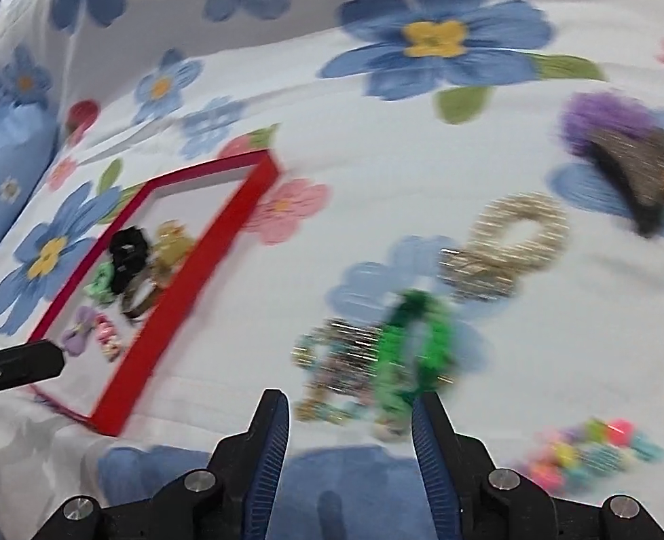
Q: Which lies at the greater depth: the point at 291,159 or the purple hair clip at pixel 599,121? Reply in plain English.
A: Out of the point at 291,159 and the purple hair clip at pixel 599,121, the one further from the camera is the point at 291,159.
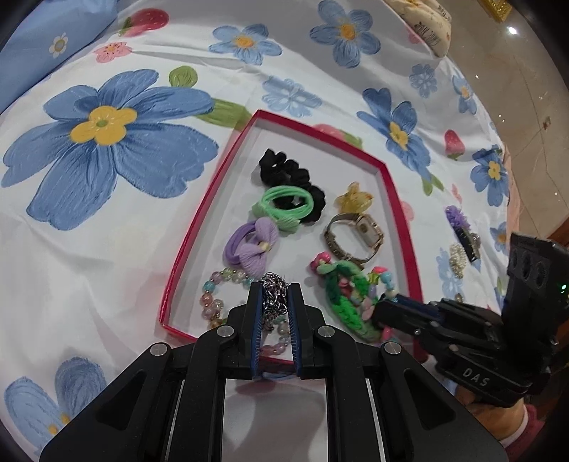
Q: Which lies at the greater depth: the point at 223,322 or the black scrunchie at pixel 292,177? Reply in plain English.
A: Out of the point at 223,322 and the black scrunchie at pixel 292,177, the one further from the camera is the black scrunchie at pixel 292,177.
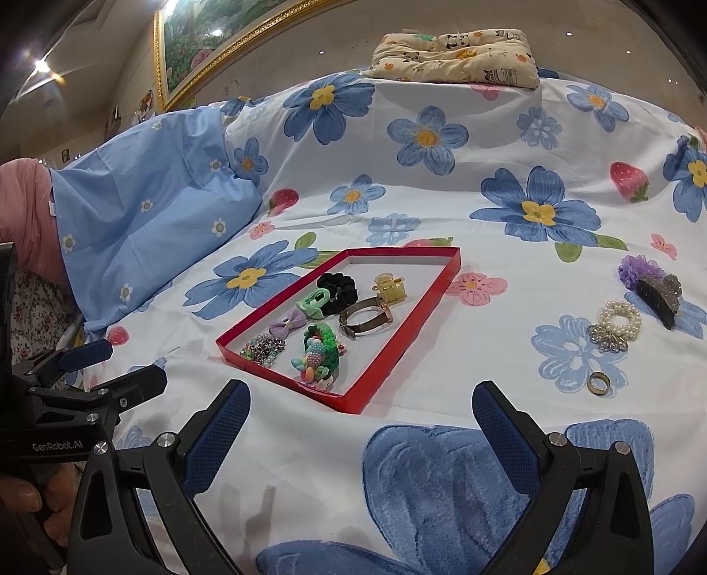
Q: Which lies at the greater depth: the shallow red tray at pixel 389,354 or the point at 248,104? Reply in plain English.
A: Out of the shallow red tray at pixel 389,354 and the point at 248,104, the one further from the camera is the point at 248,104.
